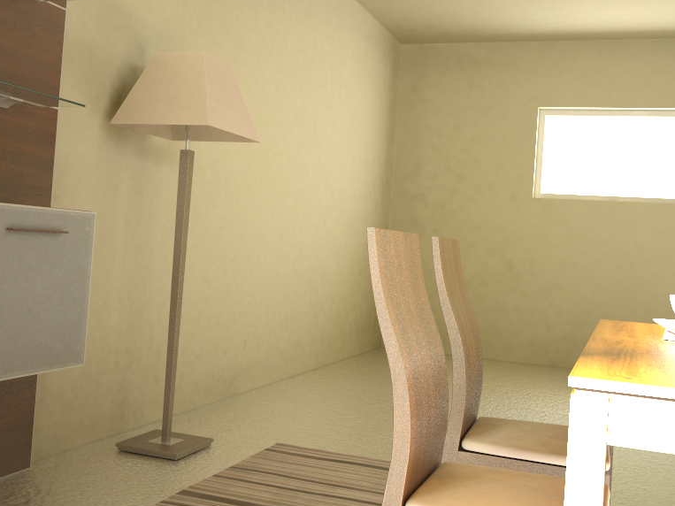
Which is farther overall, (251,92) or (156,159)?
(251,92)

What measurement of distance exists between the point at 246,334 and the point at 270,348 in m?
0.39

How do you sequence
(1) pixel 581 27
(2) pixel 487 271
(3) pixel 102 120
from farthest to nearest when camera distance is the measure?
(2) pixel 487 271 → (1) pixel 581 27 → (3) pixel 102 120

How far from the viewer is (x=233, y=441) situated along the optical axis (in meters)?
3.81

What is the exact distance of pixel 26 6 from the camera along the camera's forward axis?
9.80ft

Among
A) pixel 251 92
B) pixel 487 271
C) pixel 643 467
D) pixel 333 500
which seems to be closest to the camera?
pixel 333 500

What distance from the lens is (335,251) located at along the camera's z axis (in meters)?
6.36

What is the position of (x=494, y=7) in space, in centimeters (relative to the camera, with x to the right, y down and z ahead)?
(128, -200, 631)

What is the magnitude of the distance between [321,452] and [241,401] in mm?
1175

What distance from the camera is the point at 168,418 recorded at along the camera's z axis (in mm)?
3602

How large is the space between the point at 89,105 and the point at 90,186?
350mm

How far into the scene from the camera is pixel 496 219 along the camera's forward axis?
7.31 metres

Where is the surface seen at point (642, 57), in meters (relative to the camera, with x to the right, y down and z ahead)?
(2.72, -1.74, 6.87)

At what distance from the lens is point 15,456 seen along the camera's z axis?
3124mm

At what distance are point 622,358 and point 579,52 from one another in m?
6.11

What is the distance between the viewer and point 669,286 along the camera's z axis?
22.2 feet

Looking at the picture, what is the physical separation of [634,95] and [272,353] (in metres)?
4.04

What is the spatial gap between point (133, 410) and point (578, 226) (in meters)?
4.59

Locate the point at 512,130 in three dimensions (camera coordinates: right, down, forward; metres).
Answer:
(1.64, -1.15, 7.27)

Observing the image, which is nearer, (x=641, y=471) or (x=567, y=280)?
(x=641, y=471)

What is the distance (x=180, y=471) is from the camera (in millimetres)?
3291

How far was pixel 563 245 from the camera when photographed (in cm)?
709
